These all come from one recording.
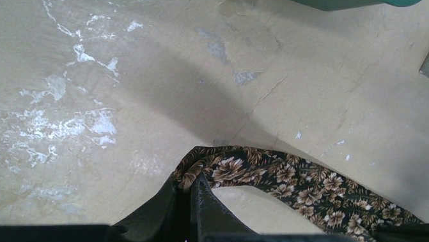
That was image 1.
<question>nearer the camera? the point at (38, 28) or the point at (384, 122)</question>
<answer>the point at (38, 28)</answer>
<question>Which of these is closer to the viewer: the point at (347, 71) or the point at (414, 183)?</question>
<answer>the point at (347, 71)</answer>
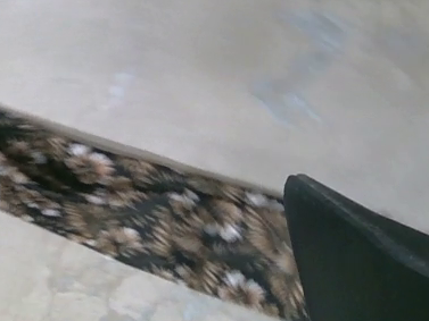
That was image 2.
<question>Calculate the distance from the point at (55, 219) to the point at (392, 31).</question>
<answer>about 20.3 centimetres</answer>
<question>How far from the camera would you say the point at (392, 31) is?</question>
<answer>about 24.3 centimetres</answer>
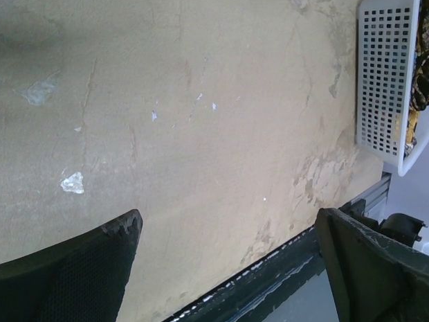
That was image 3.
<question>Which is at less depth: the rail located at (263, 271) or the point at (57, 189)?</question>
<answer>the point at (57, 189)</answer>
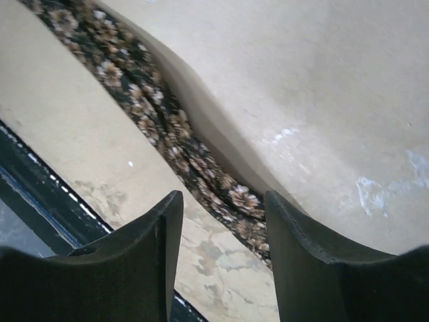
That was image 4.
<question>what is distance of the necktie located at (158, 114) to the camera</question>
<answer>about 25.7 centimetres</answer>
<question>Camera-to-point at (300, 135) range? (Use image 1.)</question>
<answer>about 29.1 centimetres</answer>
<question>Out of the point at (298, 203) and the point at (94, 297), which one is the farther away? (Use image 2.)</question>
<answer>the point at (94, 297)</answer>
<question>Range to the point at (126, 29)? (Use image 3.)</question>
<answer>about 24.0 centimetres</answer>
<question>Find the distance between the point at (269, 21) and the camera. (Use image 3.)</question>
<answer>about 34.5 centimetres</answer>
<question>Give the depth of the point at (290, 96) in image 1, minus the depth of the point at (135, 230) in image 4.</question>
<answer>18.7 centimetres</answer>
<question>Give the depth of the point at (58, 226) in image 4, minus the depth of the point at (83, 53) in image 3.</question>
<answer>16.1 centimetres</answer>
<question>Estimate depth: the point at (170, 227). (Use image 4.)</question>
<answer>about 11.3 centimetres</answer>
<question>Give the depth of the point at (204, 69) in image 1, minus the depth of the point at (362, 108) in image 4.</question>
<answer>5.3 centimetres</answer>
